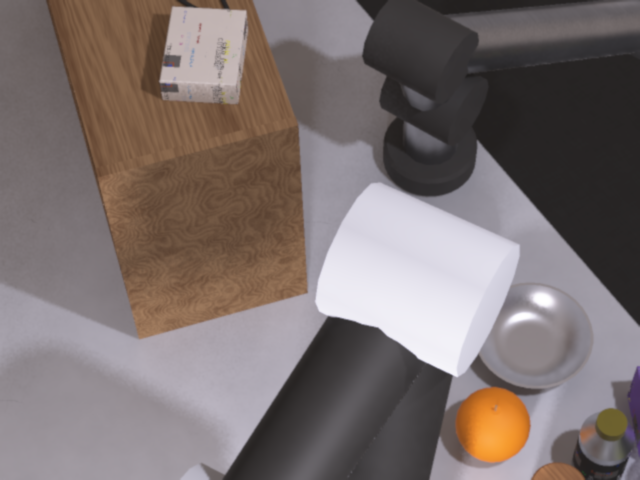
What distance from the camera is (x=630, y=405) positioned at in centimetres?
168.9

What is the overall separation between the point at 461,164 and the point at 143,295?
400 millimetres

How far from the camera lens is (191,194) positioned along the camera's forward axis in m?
1.539

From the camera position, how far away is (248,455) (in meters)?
1.235

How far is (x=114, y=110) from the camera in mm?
1509

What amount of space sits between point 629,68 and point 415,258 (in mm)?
1803

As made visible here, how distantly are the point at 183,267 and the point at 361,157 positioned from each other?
31.3 cm

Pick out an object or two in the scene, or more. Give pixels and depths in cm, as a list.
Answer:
- bottle (604,446): 157.6 cm

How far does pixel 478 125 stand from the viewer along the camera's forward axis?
2.789 m

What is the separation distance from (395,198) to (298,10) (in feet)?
2.785

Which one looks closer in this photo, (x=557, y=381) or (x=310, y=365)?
(x=310, y=365)

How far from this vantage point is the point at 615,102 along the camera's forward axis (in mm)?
2808

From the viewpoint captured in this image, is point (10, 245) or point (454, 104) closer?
point (454, 104)

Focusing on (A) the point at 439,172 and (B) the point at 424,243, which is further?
(A) the point at 439,172

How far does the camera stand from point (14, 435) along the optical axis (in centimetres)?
169.4

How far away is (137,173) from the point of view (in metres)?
1.483

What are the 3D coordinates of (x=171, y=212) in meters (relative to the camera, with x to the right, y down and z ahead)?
(-0.144, -0.027, 1.555)

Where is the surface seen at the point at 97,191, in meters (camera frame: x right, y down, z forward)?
(-0.257, -0.056, 1.848)
